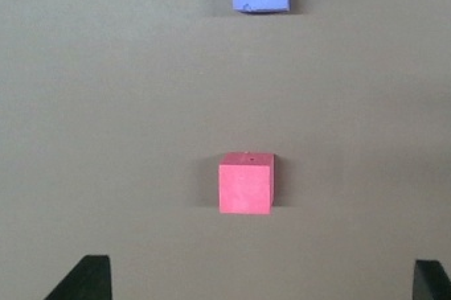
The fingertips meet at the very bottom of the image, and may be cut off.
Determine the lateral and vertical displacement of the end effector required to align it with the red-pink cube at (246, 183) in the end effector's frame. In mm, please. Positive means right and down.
-47, 78
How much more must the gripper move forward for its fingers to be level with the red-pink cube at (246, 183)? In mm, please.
429
